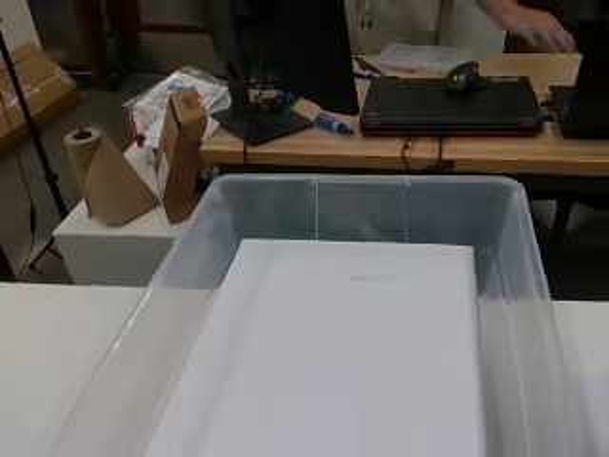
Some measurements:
Operator: How far do you reckon the spot at <257, 120> is from the spot at <556, 233> (meters)? Just the number.
Robot: 1.24
Operator: Which is nearer to us in this shot, the spot at <136, 219> or the spot at <373, 438>?
Robot: spot at <373, 438>
Operator: Can you tell how far the spot at <301, 227> is from the camera (meters)? Just the number.
Robot: 0.58
Operator: By what amount is the spot at <198, 149> deeper than the spot at <362, 183> (meters)? Just the number.
Robot: 0.79
